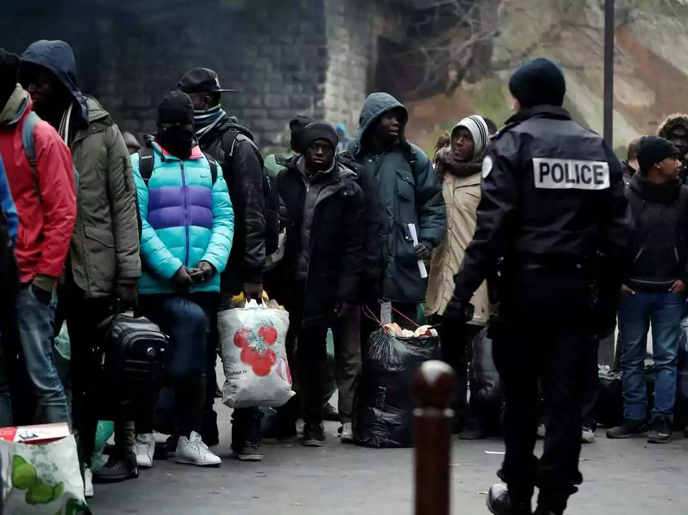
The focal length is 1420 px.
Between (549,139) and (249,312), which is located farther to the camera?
(249,312)

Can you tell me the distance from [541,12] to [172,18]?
25.1ft

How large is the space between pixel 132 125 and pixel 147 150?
51.6 ft

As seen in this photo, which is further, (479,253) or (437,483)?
(479,253)

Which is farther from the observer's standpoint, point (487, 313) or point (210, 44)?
point (210, 44)

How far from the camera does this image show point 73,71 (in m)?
6.85

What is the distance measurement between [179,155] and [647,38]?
20969 mm

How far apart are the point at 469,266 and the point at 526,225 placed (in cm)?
32

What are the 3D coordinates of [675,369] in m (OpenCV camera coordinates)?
(2.13, 0.72, 9.15)

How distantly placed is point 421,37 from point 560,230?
20783 mm

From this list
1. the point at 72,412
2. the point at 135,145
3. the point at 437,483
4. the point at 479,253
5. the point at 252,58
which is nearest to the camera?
the point at 437,483

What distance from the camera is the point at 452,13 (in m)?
26.4

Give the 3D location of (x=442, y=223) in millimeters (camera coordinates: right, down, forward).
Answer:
(631, -222, 9145)

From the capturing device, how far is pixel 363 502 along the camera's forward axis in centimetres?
691

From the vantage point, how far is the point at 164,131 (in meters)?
7.71

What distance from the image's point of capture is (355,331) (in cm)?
891

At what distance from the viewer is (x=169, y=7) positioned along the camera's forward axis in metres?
23.1

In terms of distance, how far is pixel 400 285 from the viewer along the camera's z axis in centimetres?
912

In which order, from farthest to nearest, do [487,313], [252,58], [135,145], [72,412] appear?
1. [252,58]
2. [135,145]
3. [487,313]
4. [72,412]

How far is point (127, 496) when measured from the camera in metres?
6.95

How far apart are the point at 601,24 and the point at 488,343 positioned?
62.0 ft

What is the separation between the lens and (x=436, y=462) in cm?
348

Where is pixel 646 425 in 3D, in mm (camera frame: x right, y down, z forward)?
(1991, 1106, 9364)
